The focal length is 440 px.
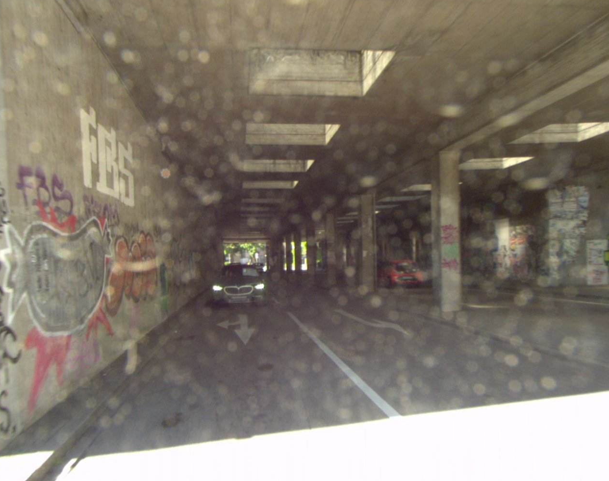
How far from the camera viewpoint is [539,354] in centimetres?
705

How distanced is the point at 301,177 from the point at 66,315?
12.4 meters

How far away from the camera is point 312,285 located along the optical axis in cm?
2700

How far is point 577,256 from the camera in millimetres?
19673

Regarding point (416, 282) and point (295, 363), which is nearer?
point (295, 363)

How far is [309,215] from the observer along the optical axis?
31.4 meters

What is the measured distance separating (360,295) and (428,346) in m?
9.98

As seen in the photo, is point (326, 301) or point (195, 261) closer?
point (326, 301)

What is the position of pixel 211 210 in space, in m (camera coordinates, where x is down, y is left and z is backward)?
(-1.85, 6.05, -27.60)

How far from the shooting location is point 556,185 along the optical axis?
19513mm

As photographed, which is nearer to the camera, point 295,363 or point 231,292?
point 295,363

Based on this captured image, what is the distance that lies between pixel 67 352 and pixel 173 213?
9442 millimetres

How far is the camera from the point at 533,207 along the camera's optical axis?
2103cm

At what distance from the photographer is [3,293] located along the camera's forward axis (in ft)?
11.8

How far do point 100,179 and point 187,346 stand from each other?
4.04 metres

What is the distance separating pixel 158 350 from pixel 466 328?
649 centimetres

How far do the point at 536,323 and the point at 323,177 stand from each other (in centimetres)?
890

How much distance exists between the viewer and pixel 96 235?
20.4 feet

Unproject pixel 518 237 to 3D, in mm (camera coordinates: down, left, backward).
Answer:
(-47, -10127, -21994)

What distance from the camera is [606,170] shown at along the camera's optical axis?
55.2 feet

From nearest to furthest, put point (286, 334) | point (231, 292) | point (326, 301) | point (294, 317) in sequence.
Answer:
1. point (286, 334)
2. point (294, 317)
3. point (231, 292)
4. point (326, 301)

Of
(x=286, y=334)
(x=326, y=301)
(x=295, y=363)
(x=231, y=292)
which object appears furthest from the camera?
(x=326, y=301)

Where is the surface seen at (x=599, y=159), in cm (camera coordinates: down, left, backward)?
(-274, -1008, -1632)
